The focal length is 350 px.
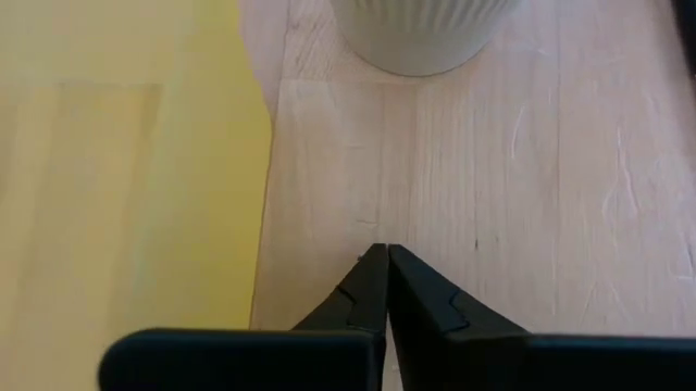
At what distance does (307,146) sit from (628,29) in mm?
121

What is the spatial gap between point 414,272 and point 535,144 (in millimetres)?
68

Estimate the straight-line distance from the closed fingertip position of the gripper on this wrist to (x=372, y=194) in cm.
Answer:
2.2

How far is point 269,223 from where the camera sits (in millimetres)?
116

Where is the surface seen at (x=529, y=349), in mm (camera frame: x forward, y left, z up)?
(35, -18, -15)

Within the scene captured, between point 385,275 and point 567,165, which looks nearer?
point 385,275

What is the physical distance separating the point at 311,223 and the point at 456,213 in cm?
4.7

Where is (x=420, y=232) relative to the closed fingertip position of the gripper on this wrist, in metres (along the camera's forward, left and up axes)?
(0.004, -0.012, 0.008)

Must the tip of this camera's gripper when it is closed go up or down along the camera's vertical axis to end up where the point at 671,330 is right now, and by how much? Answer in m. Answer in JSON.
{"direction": "down", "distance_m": 0.021}

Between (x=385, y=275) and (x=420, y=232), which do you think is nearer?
(x=385, y=275)

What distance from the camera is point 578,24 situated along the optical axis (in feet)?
0.409

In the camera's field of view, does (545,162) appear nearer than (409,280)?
No

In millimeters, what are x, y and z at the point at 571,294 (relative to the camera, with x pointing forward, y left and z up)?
(109, -69, -30)

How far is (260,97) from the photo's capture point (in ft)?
0.403

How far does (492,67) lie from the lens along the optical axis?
0.404ft

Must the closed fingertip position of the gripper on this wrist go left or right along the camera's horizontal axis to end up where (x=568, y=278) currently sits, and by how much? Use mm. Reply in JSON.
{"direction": "right", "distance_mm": 58}

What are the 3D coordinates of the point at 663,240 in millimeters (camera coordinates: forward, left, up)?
(111, -99, -13)

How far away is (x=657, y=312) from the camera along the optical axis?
0.107m

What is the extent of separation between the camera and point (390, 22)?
0.097 meters

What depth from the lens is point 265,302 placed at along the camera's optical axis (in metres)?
0.111

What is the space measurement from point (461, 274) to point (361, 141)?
0.178 feet

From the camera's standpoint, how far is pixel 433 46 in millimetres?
105

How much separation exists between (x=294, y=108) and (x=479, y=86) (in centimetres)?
6.5

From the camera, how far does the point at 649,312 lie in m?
0.107
